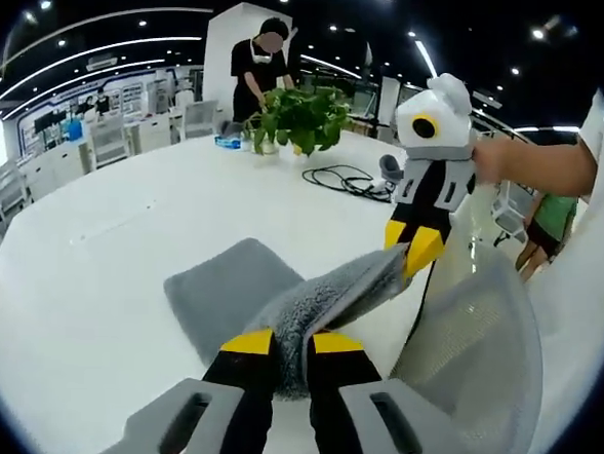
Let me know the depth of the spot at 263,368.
69 mm
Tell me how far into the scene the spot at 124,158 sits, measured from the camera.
1746 mm
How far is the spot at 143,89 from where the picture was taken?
3936 mm
